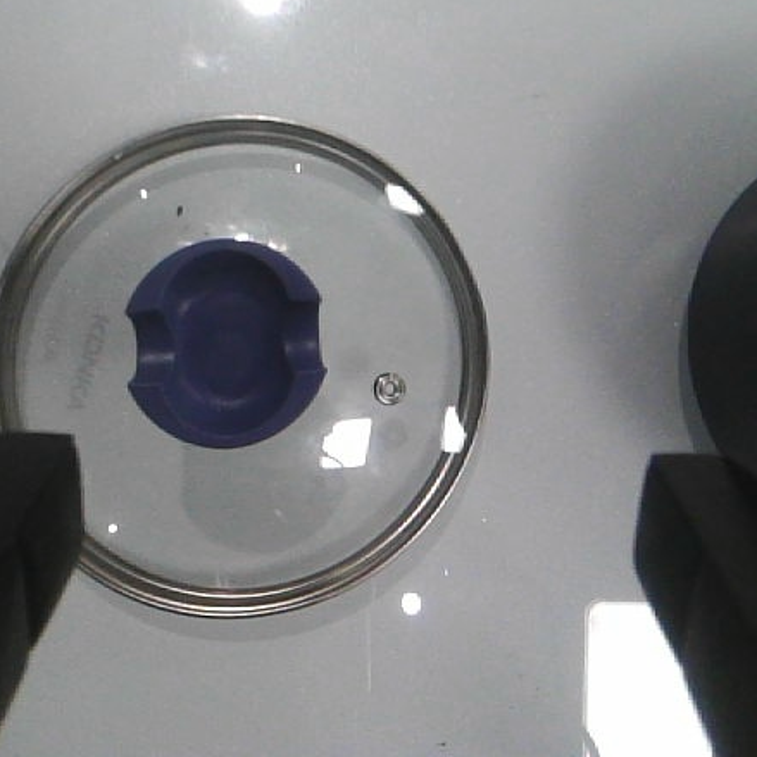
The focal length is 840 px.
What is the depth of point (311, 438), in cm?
30.0
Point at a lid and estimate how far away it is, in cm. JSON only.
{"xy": [238, 307], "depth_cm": 25.5}
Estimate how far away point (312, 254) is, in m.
0.309
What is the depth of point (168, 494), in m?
0.295
